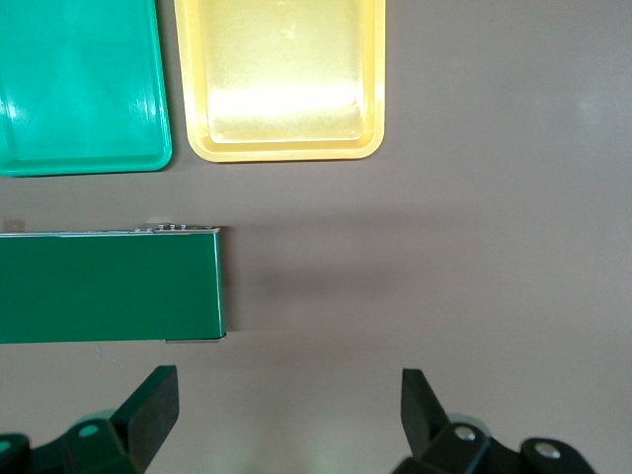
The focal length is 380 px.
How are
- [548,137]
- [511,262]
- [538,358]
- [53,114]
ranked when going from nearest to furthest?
[53,114]
[548,137]
[511,262]
[538,358]

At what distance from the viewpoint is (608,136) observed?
55.6cm

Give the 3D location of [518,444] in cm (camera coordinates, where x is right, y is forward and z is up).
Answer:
(35.3, 66.7, -36.4)

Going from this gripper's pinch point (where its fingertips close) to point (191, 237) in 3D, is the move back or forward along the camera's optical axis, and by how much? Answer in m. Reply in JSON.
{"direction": "forward", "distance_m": 0.334}

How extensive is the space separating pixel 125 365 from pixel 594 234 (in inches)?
30.19

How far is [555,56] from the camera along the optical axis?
1.732 ft

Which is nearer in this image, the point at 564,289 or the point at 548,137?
the point at 548,137

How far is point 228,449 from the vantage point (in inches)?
25.54

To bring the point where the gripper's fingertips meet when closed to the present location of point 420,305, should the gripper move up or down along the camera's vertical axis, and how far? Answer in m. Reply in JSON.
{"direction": "down", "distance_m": 0.046}

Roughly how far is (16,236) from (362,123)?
48.1 cm

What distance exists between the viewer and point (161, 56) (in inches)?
19.86

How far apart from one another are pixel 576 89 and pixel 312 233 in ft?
1.41

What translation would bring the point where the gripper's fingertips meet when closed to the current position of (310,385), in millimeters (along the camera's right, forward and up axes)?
(-2, 463, -182)

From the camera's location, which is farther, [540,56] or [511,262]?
[511,262]

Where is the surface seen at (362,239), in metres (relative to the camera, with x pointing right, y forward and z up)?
(0.066, 0.575, -0.001)

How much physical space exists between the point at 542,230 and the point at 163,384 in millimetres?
604

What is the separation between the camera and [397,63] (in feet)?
1.71

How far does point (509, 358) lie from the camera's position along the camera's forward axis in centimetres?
63.0

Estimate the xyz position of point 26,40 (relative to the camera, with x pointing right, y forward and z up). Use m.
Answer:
(-0.384, 0.498, 0.260)

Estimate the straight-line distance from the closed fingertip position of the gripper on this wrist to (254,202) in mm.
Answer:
417

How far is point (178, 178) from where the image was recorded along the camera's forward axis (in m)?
0.55

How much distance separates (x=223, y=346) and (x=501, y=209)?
1.567ft

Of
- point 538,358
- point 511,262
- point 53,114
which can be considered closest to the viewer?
point 53,114

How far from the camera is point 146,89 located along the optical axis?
1.692ft

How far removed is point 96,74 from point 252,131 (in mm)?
220

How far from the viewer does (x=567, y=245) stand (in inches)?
23.23

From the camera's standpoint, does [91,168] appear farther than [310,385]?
No
